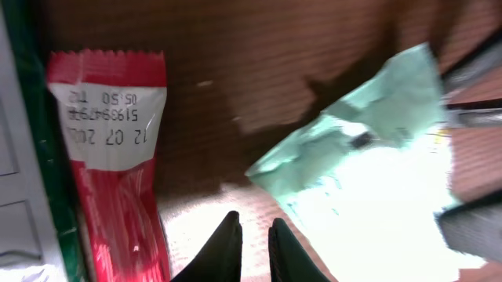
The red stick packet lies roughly 68 mm from the fingertips.
